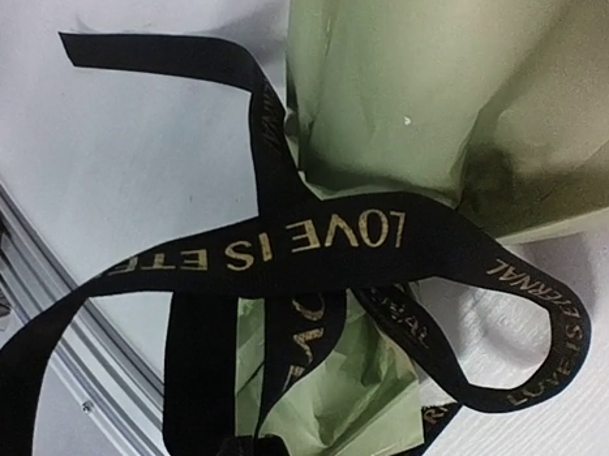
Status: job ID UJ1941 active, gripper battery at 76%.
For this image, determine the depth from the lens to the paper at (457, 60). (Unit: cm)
The estimated depth of the paper at (457, 60) from the camera is 9.6 centimetres.

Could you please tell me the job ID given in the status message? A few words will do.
UJ1941

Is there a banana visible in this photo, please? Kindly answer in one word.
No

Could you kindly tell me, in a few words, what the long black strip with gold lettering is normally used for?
Tying and decorating gifts or bouquets

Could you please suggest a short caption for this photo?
Black lettered ribbon with green wrapping

